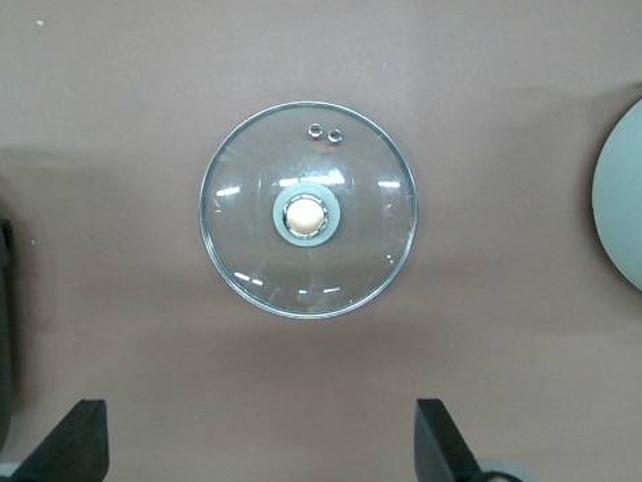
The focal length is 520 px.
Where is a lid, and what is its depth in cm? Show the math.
Pixel: (265, 235)
Edges: (231, 287), (385, 133)
Size in the image = sqrt((385 - 231)**2 + (287 - 133)**2) = 218 px
Actual size ~ 23.7 cm
Distance = focal length * actual size / size in the image = 520 * 23.7 / 218 = 56.5 cm
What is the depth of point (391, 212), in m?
0.571
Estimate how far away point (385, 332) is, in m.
0.586
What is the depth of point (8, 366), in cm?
55.7
